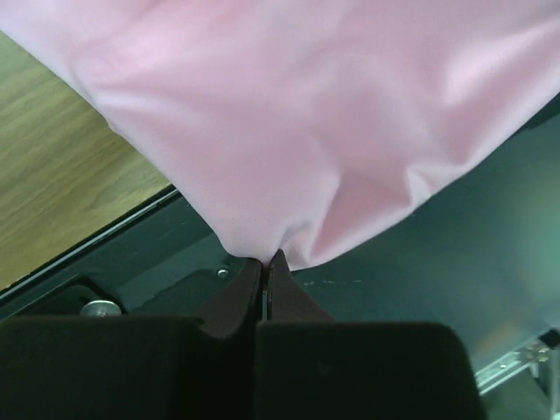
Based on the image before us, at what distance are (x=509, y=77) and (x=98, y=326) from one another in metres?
0.255

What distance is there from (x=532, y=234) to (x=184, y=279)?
39.7cm

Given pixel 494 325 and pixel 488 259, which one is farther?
pixel 494 325

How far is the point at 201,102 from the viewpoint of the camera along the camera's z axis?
0.639 ft

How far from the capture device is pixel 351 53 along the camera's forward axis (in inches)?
7.94

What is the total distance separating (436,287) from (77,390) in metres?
0.421

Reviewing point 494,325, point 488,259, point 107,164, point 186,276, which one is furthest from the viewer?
point 494,325

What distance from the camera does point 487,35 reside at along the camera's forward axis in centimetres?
20.8

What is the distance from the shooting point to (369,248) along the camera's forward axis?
0.338 meters

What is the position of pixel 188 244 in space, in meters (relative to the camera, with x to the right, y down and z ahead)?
(-0.075, 0.024, 0.273)

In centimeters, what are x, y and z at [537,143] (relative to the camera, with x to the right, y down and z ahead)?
(25.4, -7.1, 33.7)

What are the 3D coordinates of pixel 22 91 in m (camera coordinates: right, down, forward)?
(-0.149, -0.071, 0.195)

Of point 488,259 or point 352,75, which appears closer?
point 352,75

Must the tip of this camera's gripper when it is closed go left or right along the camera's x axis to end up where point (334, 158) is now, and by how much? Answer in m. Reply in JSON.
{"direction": "right", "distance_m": 0.037}

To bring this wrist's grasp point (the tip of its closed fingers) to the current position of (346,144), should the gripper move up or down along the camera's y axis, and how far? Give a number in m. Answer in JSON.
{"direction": "up", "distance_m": 0.060}

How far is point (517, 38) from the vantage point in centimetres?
21.0

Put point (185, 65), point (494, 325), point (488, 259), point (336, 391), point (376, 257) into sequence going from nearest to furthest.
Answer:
1. point (336, 391)
2. point (185, 65)
3. point (376, 257)
4. point (488, 259)
5. point (494, 325)

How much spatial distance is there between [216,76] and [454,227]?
29.0 cm

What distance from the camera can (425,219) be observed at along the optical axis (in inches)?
13.42

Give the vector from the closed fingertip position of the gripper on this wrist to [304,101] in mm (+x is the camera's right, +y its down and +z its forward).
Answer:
(20, -86, 55)

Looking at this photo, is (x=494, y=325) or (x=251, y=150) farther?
(x=494, y=325)

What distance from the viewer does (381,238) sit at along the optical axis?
0.335 m

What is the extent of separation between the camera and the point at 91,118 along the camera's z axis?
212mm

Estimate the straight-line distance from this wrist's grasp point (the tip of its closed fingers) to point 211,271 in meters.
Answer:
0.155

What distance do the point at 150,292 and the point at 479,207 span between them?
33.2 cm

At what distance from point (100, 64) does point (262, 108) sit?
0.091 m

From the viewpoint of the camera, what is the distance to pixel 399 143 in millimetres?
201
